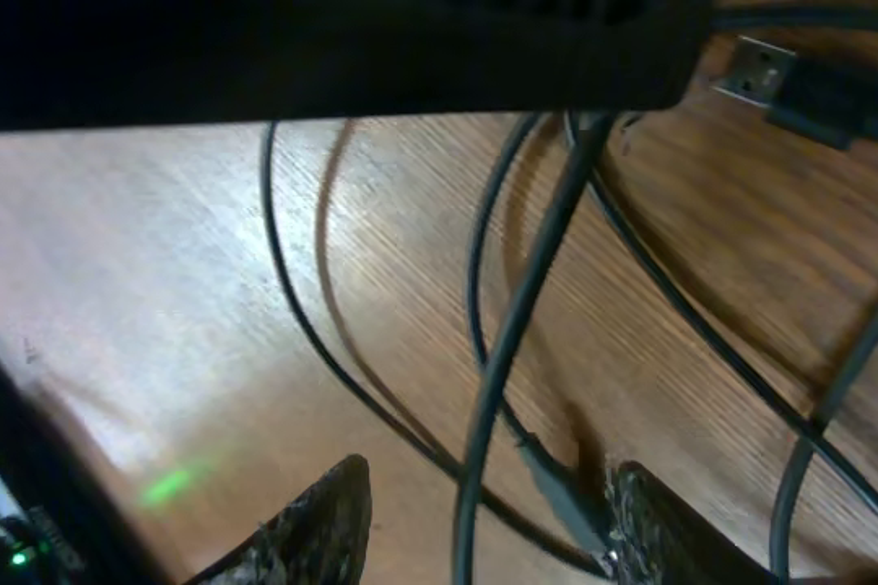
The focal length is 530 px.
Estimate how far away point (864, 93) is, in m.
0.10
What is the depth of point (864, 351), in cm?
11.5
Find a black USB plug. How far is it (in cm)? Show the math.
Position in the image: (828, 103)
Edge pixels: (796, 131), (814, 60)
Span in pixels = sqrt((814 - 796)**2 + (131 - 60)**2) = 73 px
Actual span ~ 1.5 cm
Depth = focal length * actual span / span in pixels = 530 * 1.5 / 73 = 10.9 cm
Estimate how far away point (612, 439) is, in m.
0.15
